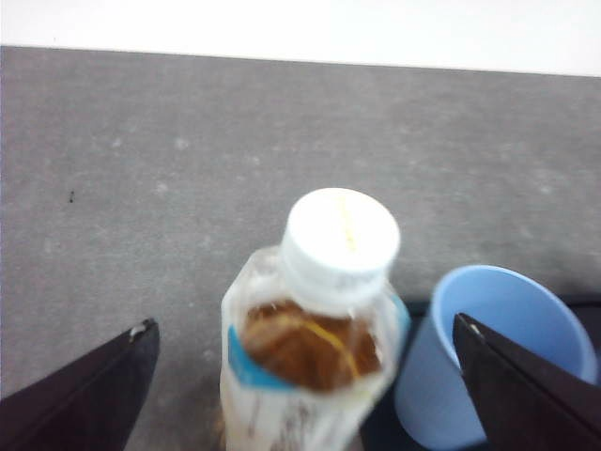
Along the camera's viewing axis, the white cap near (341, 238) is 4.5 in out.
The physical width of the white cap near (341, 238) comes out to 1.2 in.
